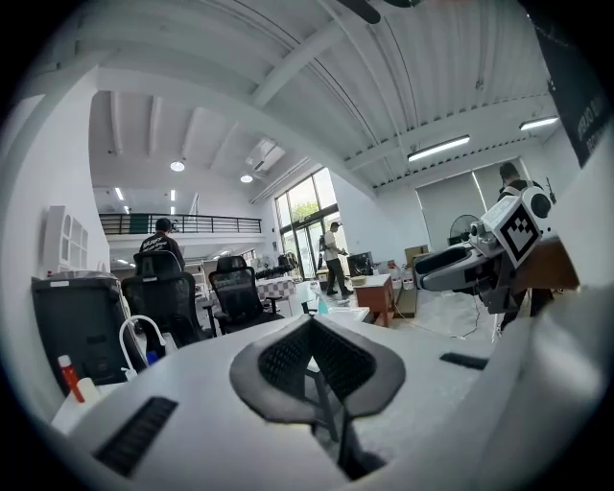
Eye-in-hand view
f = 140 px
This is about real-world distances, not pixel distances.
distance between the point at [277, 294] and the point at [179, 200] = 6.5m.
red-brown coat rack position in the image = Not visible.
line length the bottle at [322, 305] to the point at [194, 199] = 7.3m.
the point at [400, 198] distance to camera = 3.6m.
